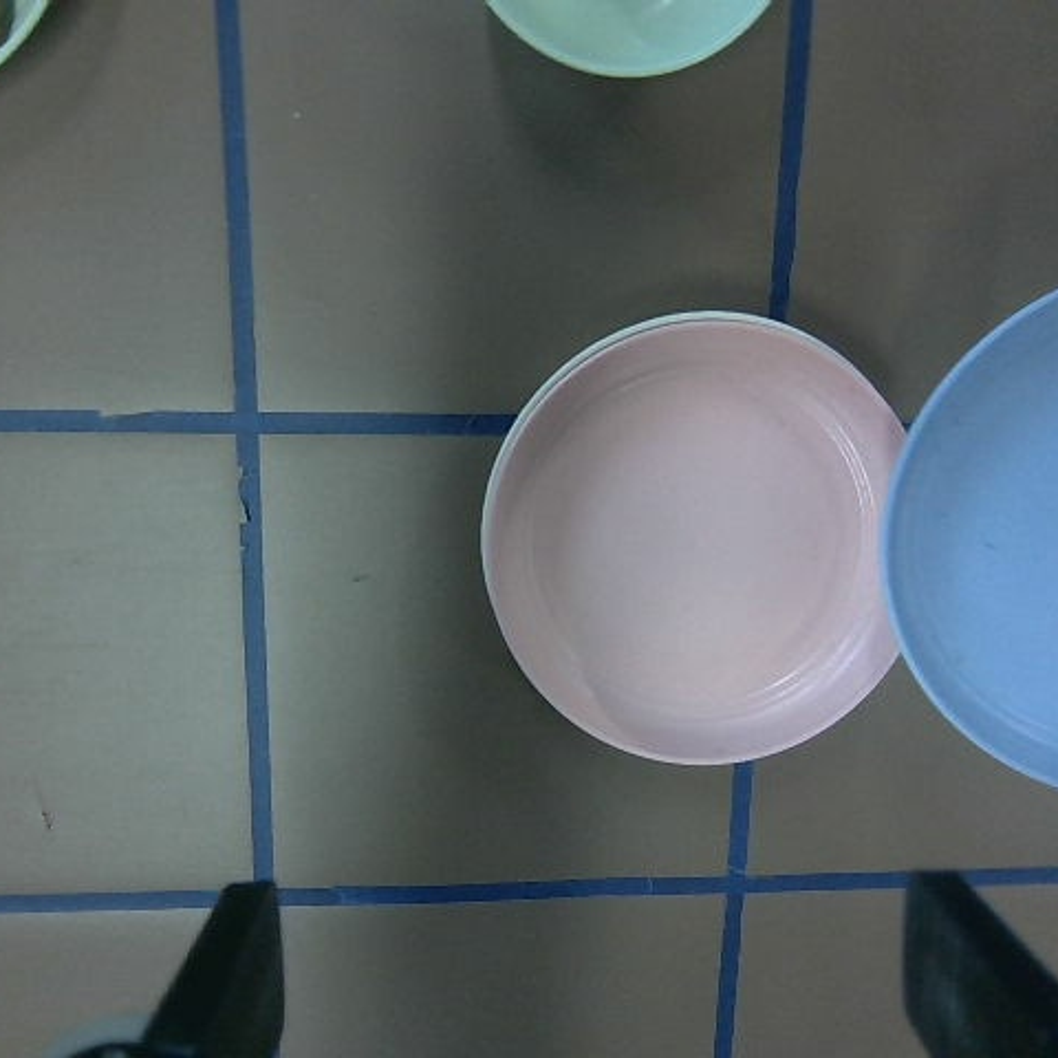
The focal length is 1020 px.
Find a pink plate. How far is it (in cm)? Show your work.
Location: (688, 490)
Opposite edges: (684, 761), (698, 314)
Span in the image = √((698 - 684)² + (761 - 314)²) = 447 px
True span ≈ 21.1 cm
Distance from the camera = focal length · true span / span in the image = 1020 · 21.1 / 447 = 48.1 cm
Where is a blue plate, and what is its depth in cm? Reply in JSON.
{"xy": [1045, 505], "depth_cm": 44.4}
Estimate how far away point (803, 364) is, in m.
0.473
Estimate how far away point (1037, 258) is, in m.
0.480
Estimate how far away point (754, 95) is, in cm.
46.1
